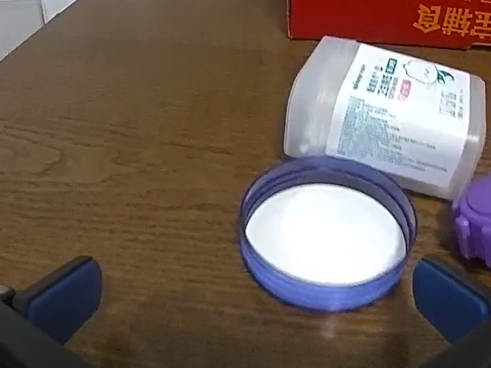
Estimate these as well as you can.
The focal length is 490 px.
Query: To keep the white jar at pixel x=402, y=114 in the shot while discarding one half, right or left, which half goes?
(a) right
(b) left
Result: b
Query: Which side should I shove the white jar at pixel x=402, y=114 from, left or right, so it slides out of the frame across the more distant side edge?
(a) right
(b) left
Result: a
